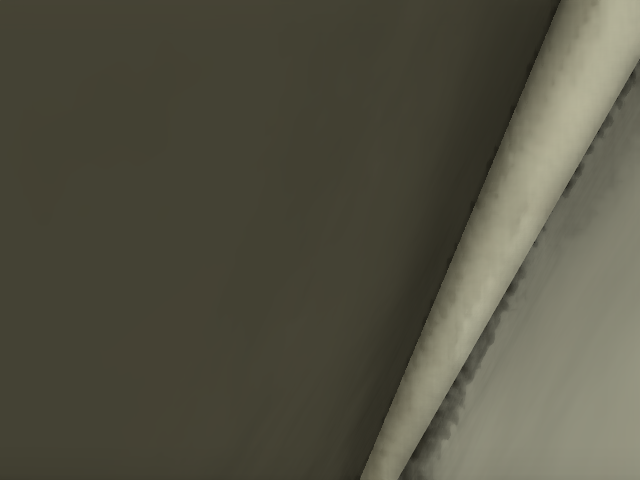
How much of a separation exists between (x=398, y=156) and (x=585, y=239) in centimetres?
10.7

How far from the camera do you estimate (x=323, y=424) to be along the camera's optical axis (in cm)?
45.1

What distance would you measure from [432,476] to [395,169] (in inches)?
11.73

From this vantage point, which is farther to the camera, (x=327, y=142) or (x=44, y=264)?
(x=327, y=142)

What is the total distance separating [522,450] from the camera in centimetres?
16.7

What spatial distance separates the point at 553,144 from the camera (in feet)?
2.156

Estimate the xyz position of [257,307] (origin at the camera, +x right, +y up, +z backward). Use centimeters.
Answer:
(-2.3, -2.4, -18.6)

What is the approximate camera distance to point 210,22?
0.320 feet

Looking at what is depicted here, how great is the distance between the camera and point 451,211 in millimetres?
561

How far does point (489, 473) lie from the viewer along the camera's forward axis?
7.91 inches

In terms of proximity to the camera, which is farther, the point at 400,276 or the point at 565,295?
the point at 400,276

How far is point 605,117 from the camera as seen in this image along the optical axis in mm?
604

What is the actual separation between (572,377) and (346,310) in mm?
178

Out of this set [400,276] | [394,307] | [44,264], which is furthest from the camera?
[394,307]

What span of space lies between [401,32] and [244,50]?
96mm

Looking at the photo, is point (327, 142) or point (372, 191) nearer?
point (327, 142)

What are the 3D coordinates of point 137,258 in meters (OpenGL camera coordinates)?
(-0.040, -0.004, -0.111)

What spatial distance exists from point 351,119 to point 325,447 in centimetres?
43.7

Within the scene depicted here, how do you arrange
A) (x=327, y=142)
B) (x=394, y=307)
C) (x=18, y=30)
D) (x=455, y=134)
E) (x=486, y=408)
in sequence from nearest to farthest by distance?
(x=18, y=30), (x=327, y=142), (x=486, y=408), (x=455, y=134), (x=394, y=307)

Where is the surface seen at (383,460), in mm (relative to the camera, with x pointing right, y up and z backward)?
(184, -639, -1484)

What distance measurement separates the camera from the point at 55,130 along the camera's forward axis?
0.079 meters

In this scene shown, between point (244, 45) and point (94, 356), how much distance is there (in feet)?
0.248

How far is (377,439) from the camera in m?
1.424
